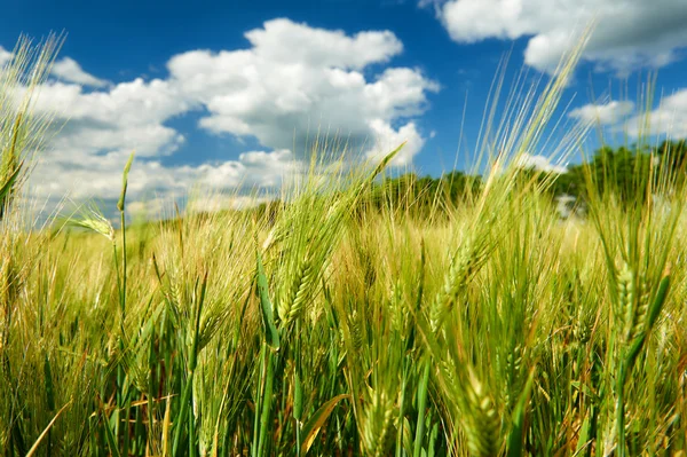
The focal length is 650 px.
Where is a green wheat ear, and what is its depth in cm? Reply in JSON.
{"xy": [125, 182], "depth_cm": 81.6}
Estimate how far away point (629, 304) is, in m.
0.53
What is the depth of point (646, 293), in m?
0.54
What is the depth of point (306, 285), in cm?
63.6
